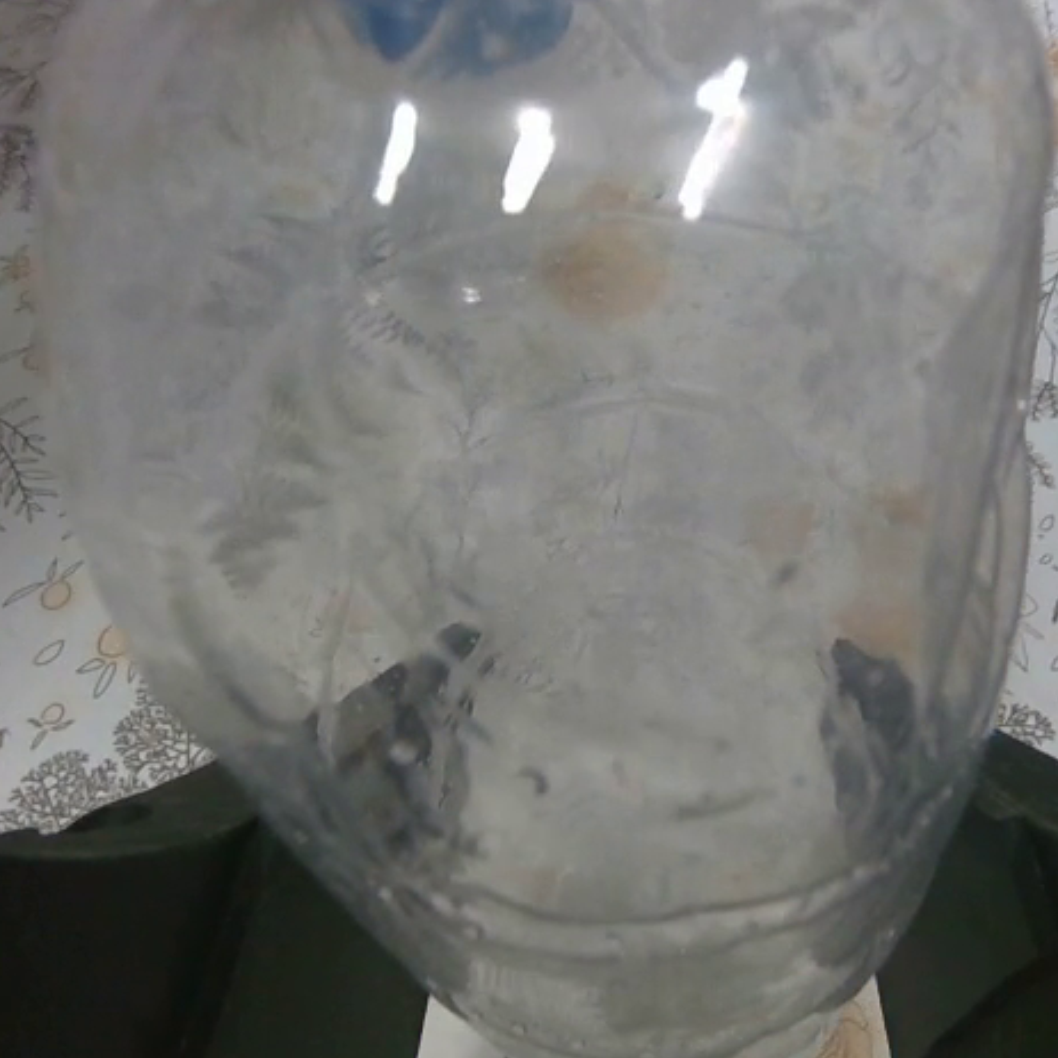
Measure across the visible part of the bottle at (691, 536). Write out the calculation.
Real span ≈ 28.6 cm
Opposite edges: (83, 536), (1024, 536)
Span in pixels = 1024 - 83 = 941 px
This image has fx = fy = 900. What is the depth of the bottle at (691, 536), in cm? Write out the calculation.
Distance = focal length × real span / span in pixels = 900 × 28.6 / 941 = 27.4 cm
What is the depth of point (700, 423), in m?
0.267
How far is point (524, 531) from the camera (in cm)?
24.9
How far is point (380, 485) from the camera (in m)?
0.263
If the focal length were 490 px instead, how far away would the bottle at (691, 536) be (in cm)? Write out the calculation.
Distance = focal length × real span / span in pixels = 490 × 28.6 / 941 = 14.9 cm
